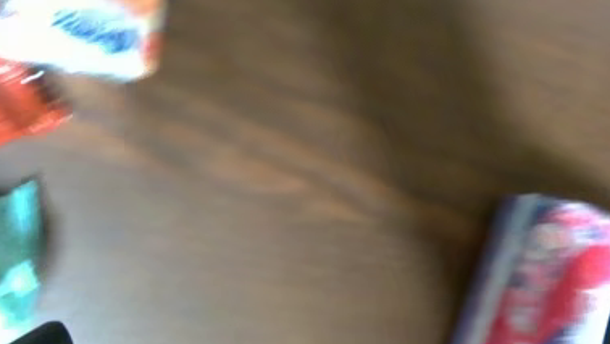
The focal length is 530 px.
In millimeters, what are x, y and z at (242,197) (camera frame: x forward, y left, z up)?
(246, 29, -12)

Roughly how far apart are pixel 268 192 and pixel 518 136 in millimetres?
162

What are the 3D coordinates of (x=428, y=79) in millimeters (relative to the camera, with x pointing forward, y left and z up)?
(283, -68, 50)

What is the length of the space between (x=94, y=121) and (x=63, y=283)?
6.7 centimetres

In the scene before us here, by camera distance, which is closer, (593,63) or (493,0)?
(493,0)

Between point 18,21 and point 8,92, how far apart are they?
0.03m

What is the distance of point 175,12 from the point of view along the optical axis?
228 mm

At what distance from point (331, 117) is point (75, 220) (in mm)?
125

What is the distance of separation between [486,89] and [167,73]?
18.0cm

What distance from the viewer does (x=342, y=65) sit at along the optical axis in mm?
262

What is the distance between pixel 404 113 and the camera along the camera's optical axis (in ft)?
0.91

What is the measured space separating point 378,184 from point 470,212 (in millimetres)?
65

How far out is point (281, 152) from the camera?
252 millimetres

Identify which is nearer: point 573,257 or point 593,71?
point 573,257

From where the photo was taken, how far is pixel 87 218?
0.721 ft

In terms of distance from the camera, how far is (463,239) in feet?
0.99

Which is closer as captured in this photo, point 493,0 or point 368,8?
point 368,8

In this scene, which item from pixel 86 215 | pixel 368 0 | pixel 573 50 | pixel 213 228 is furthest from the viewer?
pixel 573 50

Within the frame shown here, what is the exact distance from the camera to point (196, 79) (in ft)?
0.77

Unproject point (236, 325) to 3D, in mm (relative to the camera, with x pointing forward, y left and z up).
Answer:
(249, 32, -72)

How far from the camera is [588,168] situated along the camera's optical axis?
0.34 meters

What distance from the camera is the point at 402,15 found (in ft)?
0.90

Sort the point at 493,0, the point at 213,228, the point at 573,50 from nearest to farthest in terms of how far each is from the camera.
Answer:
the point at 213,228
the point at 493,0
the point at 573,50
